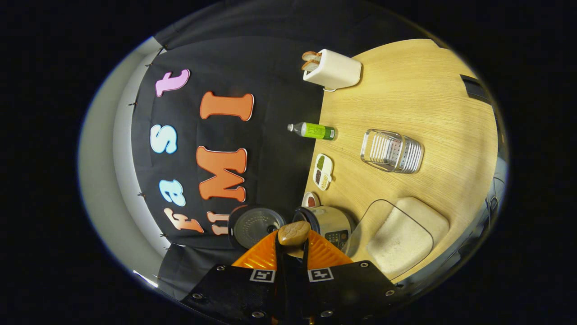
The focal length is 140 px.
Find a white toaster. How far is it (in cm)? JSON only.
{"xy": [333, 70], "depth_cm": 34.8}
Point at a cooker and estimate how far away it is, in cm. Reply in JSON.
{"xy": [333, 223], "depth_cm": 35.6}
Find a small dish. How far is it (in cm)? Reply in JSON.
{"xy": [310, 199], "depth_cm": 78.4}
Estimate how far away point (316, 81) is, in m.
0.485
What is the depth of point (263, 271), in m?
0.064
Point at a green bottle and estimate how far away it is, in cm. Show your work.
Pixel: (313, 131)
Edge pixels: (287, 126), (335, 134)
Span in the image = √((335 - 287)² + (134 - 126)²) = 49 px
Physical span ≈ 20.2 cm
Depth = focal length · physical span / span in the image = 140 · 20.2 / 49 = 57.7 cm
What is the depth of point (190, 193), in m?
0.798
